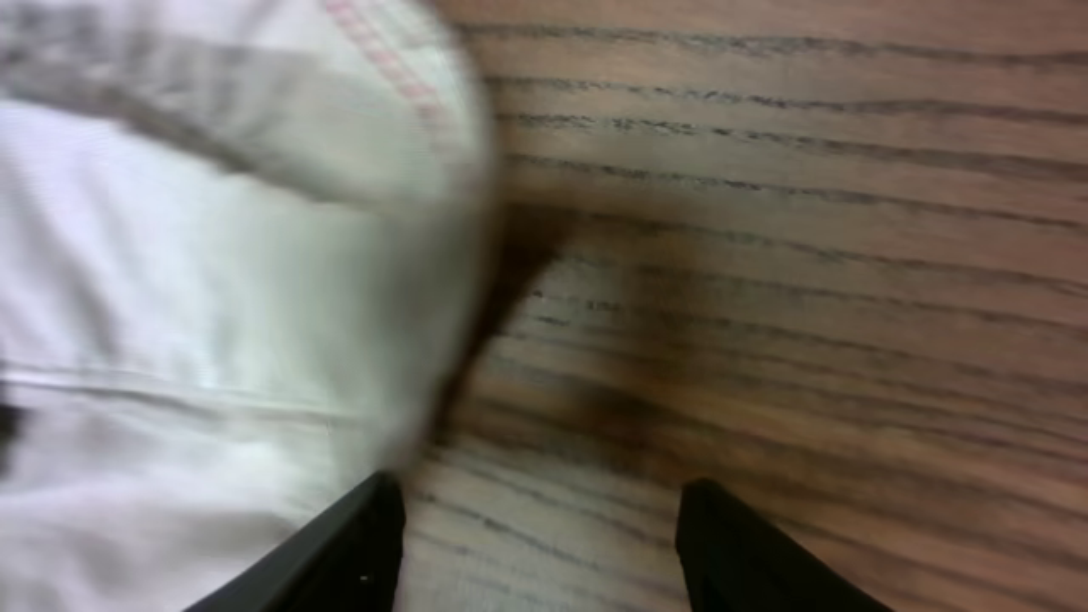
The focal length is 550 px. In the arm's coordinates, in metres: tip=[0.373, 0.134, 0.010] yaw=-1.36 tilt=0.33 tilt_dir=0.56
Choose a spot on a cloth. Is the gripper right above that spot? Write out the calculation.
Cloth: at (247, 167)
Going straight down, the gripper lands at: (549, 460)
Error right in the image ≈ -0.065 m
Error up in the image ≈ 0.060 m
Image right, in the arm's axes = (cos(yaw), sin(yaw)) = (cos(-1.36), sin(-1.36)) = (0.209, -0.978)
Image up, in the arm's axes = (-sin(yaw), cos(yaw)) = (0.978, 0.209)
Move = error right × image right + error up × image up = -0.065 × (0.209, -0.978) + 0.060 × (0.978, 0.209) = (0.045, 0.076) m
Goal = tip + move = (0.373, 0.134) + (0.045, 0.076) = (0.418, 0.210) m
Distance to move = √(0.045² + 0.076²) = 0.088 m
Lined up (within 0.02 m)? 0.088 ≥ 0.02, so no
